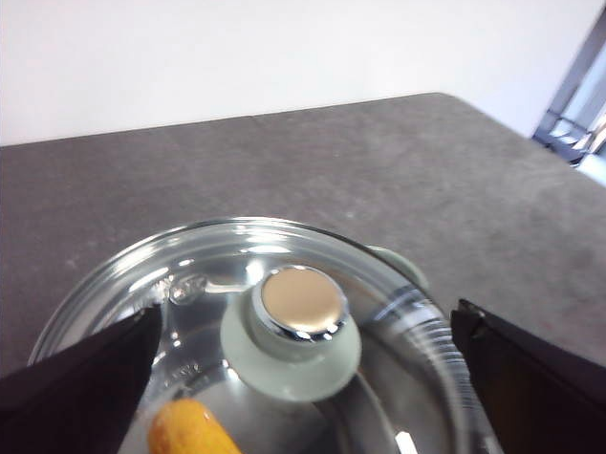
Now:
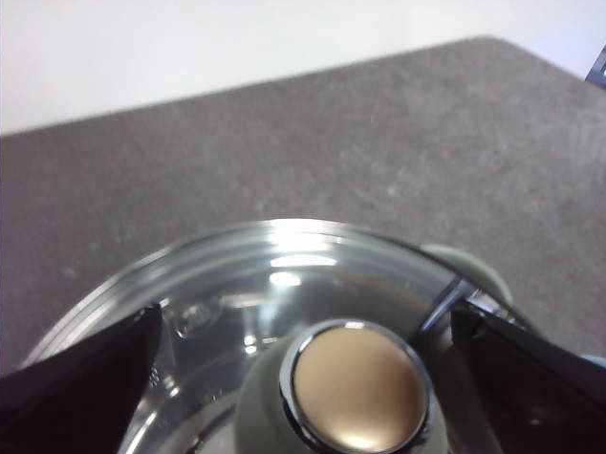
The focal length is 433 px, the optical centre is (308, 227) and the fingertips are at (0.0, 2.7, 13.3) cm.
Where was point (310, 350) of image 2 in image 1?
[272, 279]
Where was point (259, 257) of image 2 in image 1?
[239, 244]
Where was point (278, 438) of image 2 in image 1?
[255, 343]
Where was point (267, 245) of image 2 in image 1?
[245, 235]
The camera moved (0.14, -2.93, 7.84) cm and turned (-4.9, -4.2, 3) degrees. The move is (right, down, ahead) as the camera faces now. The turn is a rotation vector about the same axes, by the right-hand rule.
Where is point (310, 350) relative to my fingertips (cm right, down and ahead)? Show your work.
Match in image 1: (272, 279)
Lens distortion: small
Without the rotation = (272, 279) rotated by (4.9, 4.2, -3) degrees = (306, 243)
Shift in y = 243 - 350 = -107 px
Pixels from centre = 243 - 227 = 16 px
Depth = (focal length * move down - pixels from centre * move ahead) / shift = (433 * (-2.93) - 16 * 7.84) / (-107) = (-1268.69 - 125.44) / (-107) = -1394.13 / (-107) = 13.0 cm
Right of the camera = (x - centre x) * depth / focal length = (310 - 308) * 13.0 / 433 = 0.1 cm
Down from the camera = (y - centre y) * depth / focal length = (350 - 227) * 13.0 / 433 = 3.7 cm
Offset = (right, down, depth) - fingertips = (0.1, 3.7, 13.0) - (0.0, 2.7, 13.3) = (0.1, 1.0, -0.3) cm
If I closed now, would that point be between the fingertips? yes
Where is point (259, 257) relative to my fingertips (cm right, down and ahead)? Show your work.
Match in image 1: (239, 244)
Lens distortion: small
Without the rotation = (239, 244) rotated by (4.9, 4.2, -3) degrees = (271, 210)
Shift in y = 210 - 257 = -47 px
Pixels from centre = 210 - 227 = -17 px
Depth = (focal length * move down - pixels from centre * move ahead) / shift = (433 * (-2.93) - (-17) * 7.84) / (-47) = (-1268.69 - (-133.28)) / (-47) = -1135.41 / (-47) = 24.2 cm
Right of the camera = (x - centre x) * depth / focal length = (259 - 308) * 24.2 / 433 = -2.7 cm
Down from the camera = (y - centre y) * depth / focal length = (257 - 227) * 24.2 / 433 = 1.7 cm
Offset = (right, down, depth) - fingertips = (-2.7, 1.7, 24.2) - (0.0, 2.7, 13.3) = (-2.7, -1.0, 10.9) cm
If I closed now, would that point be between the fingertips? no
